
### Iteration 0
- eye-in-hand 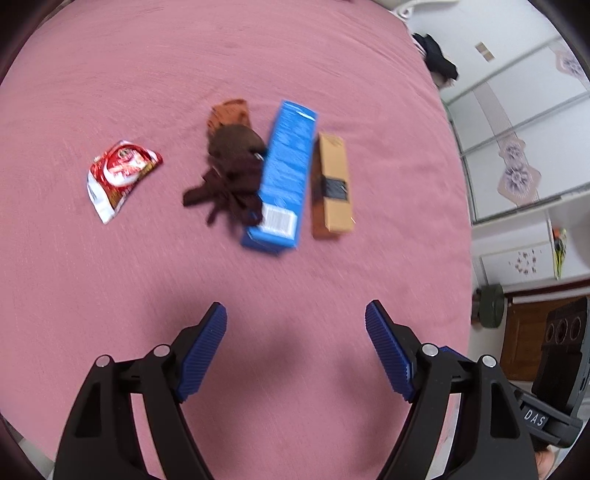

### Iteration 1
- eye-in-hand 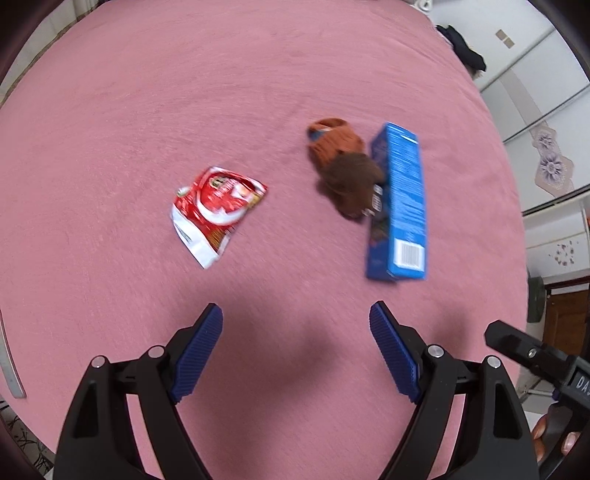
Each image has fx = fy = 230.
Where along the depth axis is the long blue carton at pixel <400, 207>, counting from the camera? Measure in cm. 20.2
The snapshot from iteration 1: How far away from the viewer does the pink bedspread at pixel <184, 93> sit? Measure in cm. 22.6
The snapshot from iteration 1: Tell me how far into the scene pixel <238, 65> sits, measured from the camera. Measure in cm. 25.3
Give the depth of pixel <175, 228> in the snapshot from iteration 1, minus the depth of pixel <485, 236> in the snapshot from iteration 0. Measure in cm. -101.6
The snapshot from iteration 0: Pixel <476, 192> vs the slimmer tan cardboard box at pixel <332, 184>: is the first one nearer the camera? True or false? False
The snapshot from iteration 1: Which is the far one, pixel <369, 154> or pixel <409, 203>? pixel <369, 154>
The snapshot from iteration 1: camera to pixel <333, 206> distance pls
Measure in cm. 23.6
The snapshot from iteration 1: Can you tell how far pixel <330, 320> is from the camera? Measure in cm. 21.2
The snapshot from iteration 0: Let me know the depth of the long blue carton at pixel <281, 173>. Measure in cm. 20.1
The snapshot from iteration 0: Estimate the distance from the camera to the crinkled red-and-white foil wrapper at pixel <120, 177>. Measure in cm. 17.0
